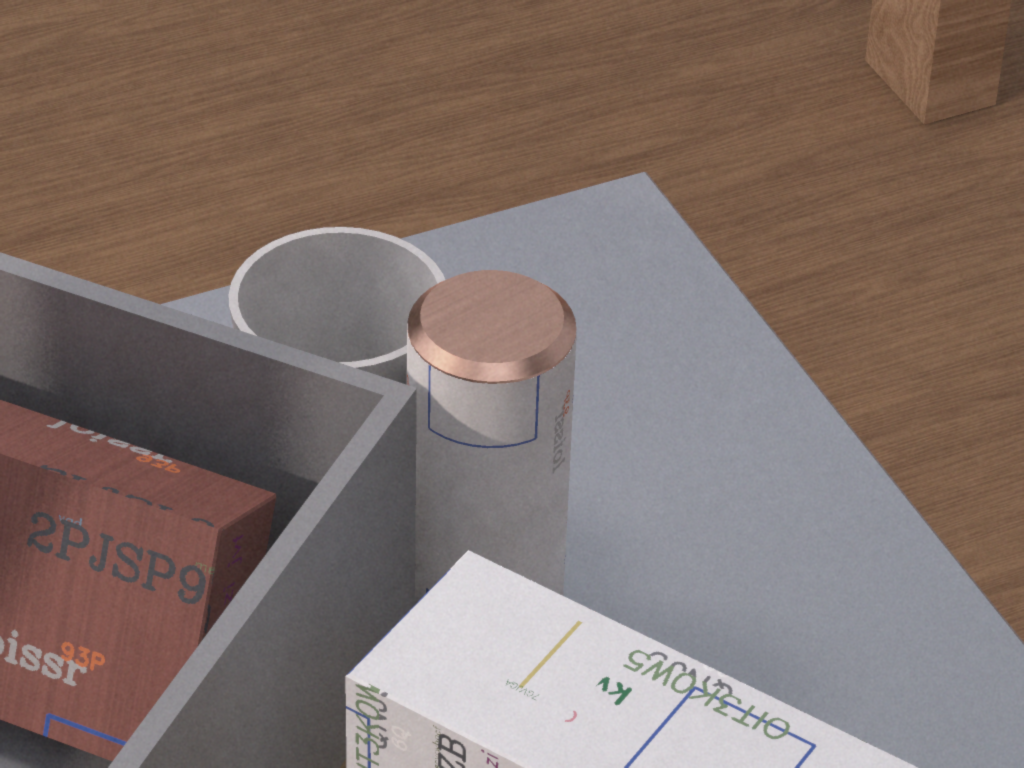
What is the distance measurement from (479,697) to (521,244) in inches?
16.26

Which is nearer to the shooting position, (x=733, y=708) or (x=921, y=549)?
(x=733, y=708)

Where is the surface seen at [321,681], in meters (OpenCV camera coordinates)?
(-0.059, 0.092, 1.034)

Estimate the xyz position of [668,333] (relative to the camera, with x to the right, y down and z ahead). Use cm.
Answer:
(5.8, -1.9, 124.3)

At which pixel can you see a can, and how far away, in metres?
[492,425], 1.035 metres

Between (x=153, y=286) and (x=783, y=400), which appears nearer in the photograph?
(x=783, y=400)

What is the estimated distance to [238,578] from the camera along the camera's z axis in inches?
40.98

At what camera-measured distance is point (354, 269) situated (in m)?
1.120

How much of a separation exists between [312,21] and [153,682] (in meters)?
1.556

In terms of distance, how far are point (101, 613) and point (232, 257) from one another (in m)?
1.306

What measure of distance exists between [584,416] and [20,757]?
25.3 centimetres

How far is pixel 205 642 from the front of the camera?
3.118ft

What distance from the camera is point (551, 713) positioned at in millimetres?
887

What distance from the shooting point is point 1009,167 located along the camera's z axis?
2433mm

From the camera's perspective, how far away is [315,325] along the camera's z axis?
3.712ft

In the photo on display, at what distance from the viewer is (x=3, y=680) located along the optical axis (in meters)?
1.058

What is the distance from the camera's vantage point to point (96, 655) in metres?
1.043

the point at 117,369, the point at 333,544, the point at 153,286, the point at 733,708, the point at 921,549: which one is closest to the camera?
the point at 733,708
